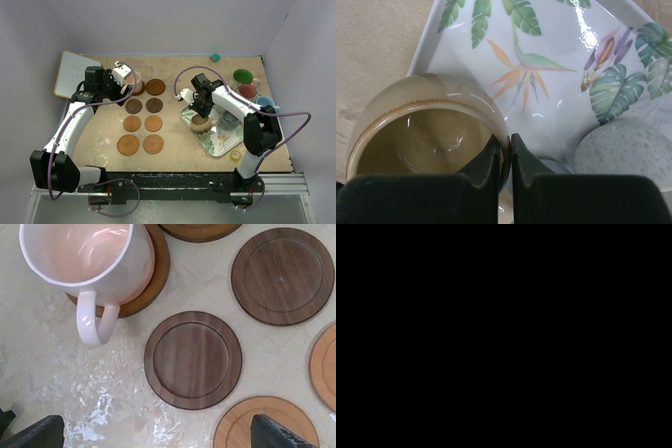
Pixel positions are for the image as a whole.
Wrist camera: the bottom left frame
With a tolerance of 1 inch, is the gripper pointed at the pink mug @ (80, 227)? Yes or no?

No

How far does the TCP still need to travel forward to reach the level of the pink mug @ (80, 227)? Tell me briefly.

8.8 inches ahead.

